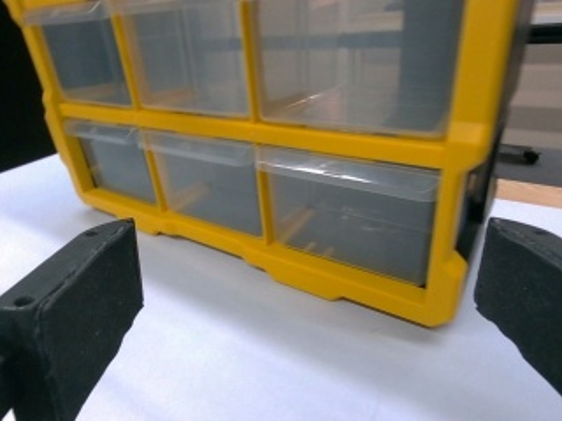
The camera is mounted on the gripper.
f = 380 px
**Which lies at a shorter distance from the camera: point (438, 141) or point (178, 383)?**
Point (438, 141).

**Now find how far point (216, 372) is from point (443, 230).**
14.9 cm.

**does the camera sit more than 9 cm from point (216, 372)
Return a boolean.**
True

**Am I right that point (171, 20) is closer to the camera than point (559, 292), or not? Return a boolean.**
False

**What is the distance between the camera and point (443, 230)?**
19.9 cm.

